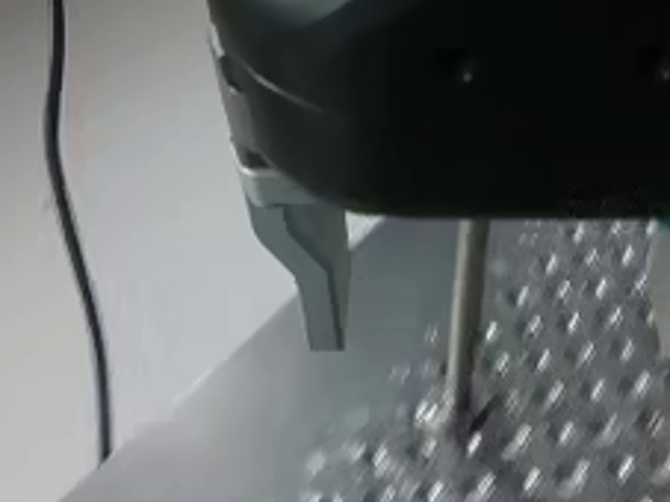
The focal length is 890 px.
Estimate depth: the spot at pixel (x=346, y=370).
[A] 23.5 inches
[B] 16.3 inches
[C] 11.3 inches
[C] 11.3 inches

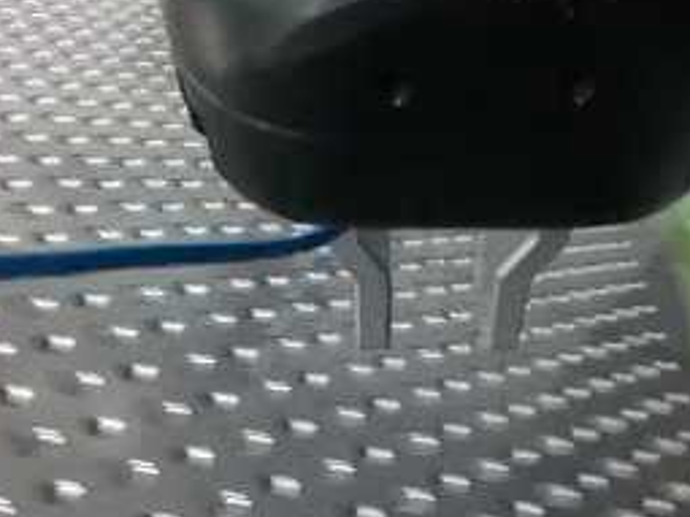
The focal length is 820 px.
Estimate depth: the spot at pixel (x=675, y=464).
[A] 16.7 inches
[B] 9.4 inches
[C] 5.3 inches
[B] 9.4 inches

